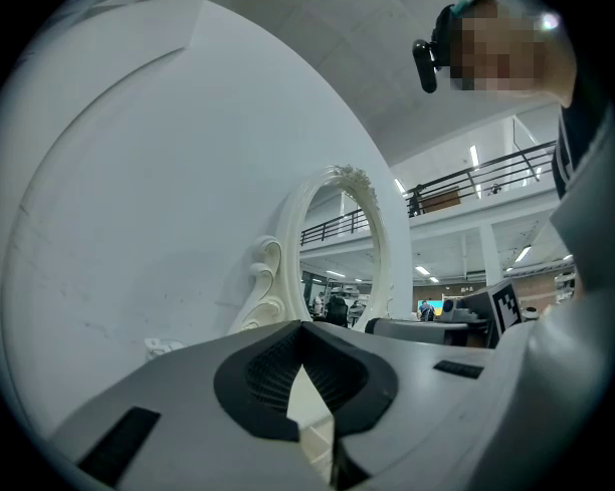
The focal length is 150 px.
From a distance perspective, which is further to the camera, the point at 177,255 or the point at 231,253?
the point at 231,253

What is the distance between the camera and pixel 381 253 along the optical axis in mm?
665

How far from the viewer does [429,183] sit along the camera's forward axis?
117.60 inches

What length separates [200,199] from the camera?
29.7 centimetres

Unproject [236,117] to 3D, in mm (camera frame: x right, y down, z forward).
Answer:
(-228, -415, 373)

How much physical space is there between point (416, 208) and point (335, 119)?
347.7 cm

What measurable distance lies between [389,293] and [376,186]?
2.153ft

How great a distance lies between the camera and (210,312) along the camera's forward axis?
0.276 m

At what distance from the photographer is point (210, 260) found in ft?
0.971

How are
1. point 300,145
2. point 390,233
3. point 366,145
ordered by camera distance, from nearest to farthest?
point 300,145 → point 390,233 → point 366,145

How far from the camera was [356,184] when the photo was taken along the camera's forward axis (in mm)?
599

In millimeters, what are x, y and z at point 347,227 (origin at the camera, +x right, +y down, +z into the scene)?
(163, -74, 608)

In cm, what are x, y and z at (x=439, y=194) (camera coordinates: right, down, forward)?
(296.5, -113.1, 267.3)

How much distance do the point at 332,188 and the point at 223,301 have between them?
19.95 inches

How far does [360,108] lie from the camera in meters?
3.266

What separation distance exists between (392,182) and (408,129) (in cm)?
412.5

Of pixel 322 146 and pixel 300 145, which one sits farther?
pixel 322 146

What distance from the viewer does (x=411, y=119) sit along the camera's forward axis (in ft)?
9.899

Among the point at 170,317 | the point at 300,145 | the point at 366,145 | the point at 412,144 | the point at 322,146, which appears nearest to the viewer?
the point at 170,317

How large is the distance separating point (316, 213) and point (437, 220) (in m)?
3.220

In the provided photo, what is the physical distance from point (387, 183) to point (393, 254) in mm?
584

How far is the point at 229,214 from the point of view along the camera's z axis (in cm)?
33.6

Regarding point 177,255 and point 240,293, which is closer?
point 177,255
